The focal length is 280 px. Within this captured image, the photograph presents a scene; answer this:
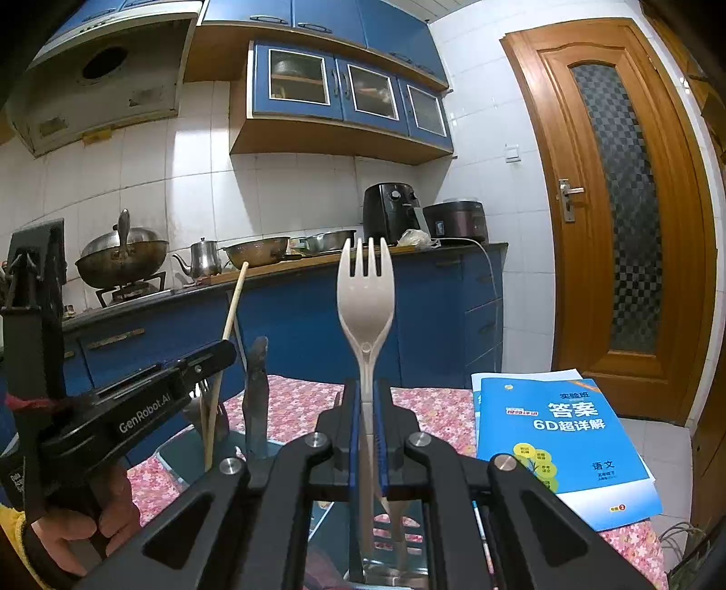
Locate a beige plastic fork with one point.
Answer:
(365, 295)

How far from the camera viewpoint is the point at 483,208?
1298 millimetres

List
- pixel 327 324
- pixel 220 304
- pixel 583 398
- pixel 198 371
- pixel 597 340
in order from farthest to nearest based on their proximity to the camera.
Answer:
pixel 597 340 > pixel 327 324 > pixel 220 304 > pixel 583 398 > pixel 198 371

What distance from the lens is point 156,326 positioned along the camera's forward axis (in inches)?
18.24

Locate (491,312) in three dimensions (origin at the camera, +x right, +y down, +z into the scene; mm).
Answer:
(608, -16, 1236)

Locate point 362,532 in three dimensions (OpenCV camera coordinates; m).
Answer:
(-0.001, 0.096, 0.096)

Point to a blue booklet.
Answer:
(563, 436)

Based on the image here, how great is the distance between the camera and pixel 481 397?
0.355 m

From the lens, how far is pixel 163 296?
46.7 centimetres

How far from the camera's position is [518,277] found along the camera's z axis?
49.03 inches

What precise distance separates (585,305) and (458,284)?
1.931 ft

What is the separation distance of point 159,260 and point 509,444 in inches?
34.94

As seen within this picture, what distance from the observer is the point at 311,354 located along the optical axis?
0.704 meters

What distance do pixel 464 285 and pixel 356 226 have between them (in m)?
0.617

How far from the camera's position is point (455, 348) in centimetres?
109.0

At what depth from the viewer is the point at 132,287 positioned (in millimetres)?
583

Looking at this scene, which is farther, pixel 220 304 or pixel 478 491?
pixel 220 304

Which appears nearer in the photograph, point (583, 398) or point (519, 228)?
point (583, 398)

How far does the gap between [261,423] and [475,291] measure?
1124 mm
